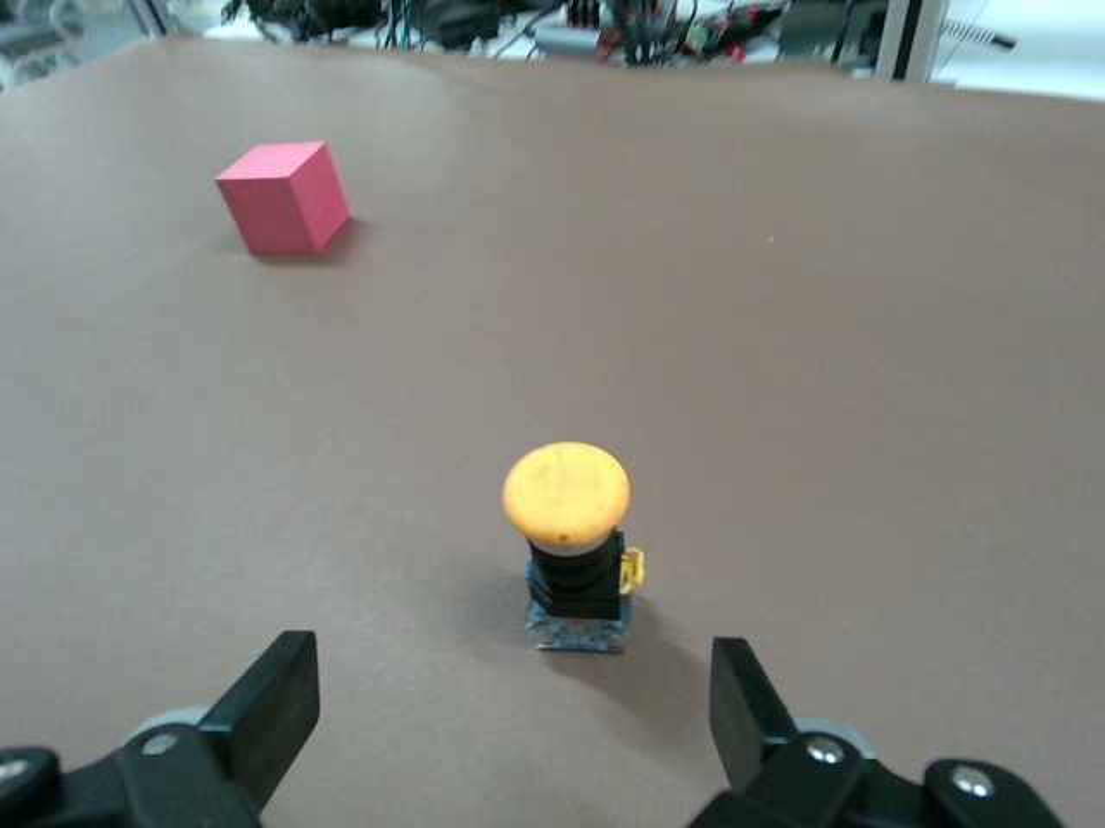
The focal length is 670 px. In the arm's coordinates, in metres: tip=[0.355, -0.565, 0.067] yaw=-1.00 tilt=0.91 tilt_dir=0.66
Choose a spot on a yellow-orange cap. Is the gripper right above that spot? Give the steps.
Yellow-orange cap: at (565, 492)
Going straight down, the gripper lands at: (552, 776)
Error right in the picture ≈ 0.014 m
Error up in the picture ≈ 0.048 m
Picture right, in the arm's axes = (cos(yaw), sin(yaw)) = (cos(-1.00), sin(-1.00)) = (0.540, -0.841)
Picture up, in the arm's axes = (-sin(yaw), cos(yaw)) = (0.841, 0.540)
Move = error right * picture right + error up * picture up = 0.014 * (0.540, -0.841) + 0.048 * (0.841, 0.540) = (0.048, 0.014) m
Target = tip + move = (0.355, -0.565) + (0.048, 0.014) = (0.403, -0.551) m
Distance to move = sqrt(0.048^2 + 0.014^2) = 0.050 m
Lined up (within 0.02 m)? 0.050 >= 0.02, so no
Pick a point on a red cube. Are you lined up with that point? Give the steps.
Red cube: at (282, 190)
Going straight down, the gripper lands at: (552, 776)
Error right in the picture ≈ -0.179 m
Error up in the picture ≈ 0.363 m
Picture right, in the arm's axes = (cos(yaw), sin(yaw)) = (cos(-1.00), sin(-1.00)) = (0.540, -0.841)
Picture up, in the arm's axes = (-sin(yaw), cos(yaw)) = (0.841, 0.540)
Move = error right * picture right + error up * picture up = -0.179 * (0.540, -0.841) + 0.363 * (0.841, 0.540) = (0.209, 0.347) m
Target = tip + move = (0.355, -0.565) + (0.209, 0.347) = (0.564, -0.218) m
Distance to move = sqrt(0.209^2 + 0.347^2) = 0.405 m
Lined up (within 0.02 m)? 0.405 >= 0.02, so no
